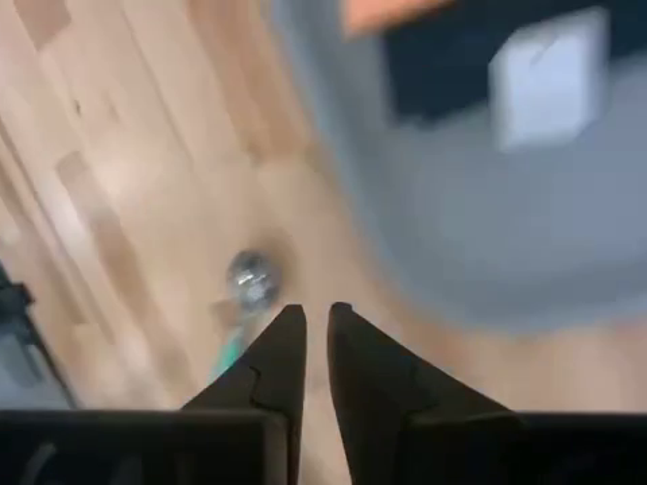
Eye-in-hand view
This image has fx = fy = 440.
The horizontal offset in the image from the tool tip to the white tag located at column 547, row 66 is 0.10 metres to the right.
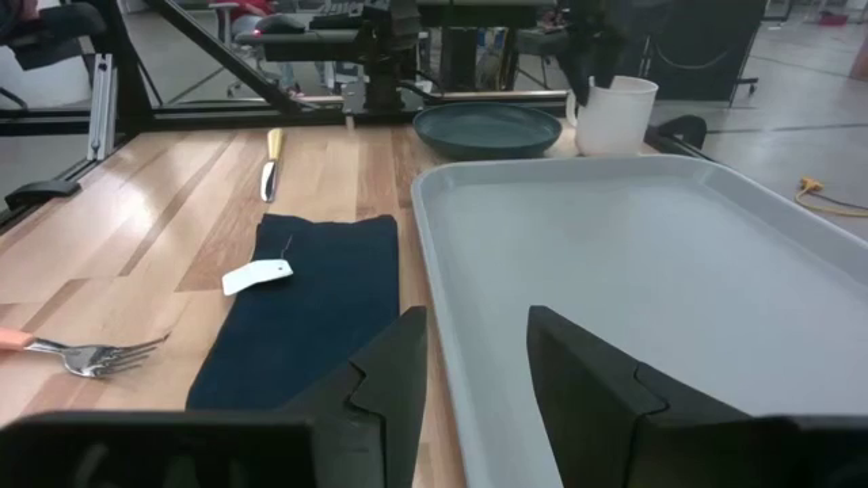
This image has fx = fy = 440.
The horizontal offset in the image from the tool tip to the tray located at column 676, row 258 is 0.19 metres to the right.
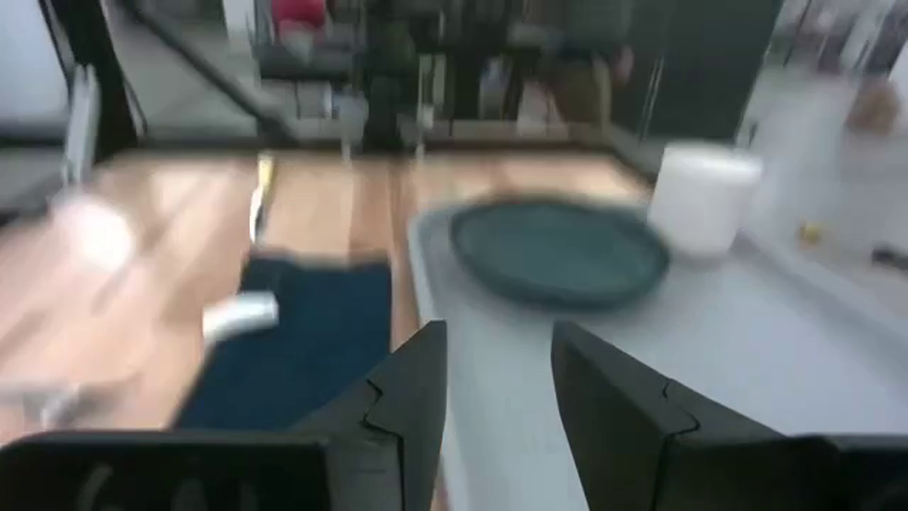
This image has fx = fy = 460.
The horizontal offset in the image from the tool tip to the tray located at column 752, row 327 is 0.23 metres to the right.
